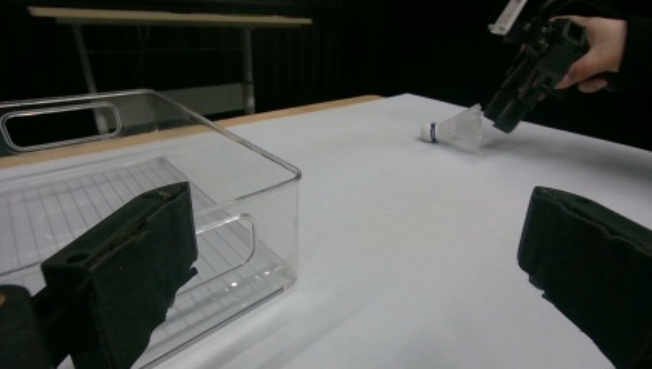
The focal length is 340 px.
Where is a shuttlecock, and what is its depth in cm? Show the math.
Position in the image: (459, 131)
Endpoints: (422, 128), (480, 128)
Span in the image = 480 − 422 = 58 px
Actual span ≈ 7.6 cm
Depth = focal length × actual span ÷ span in the image = 340 × 7.6 ÷ 58 = 44.6 cm
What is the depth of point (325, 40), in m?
1.976
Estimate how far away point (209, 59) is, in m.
1.785
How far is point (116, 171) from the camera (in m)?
0.341
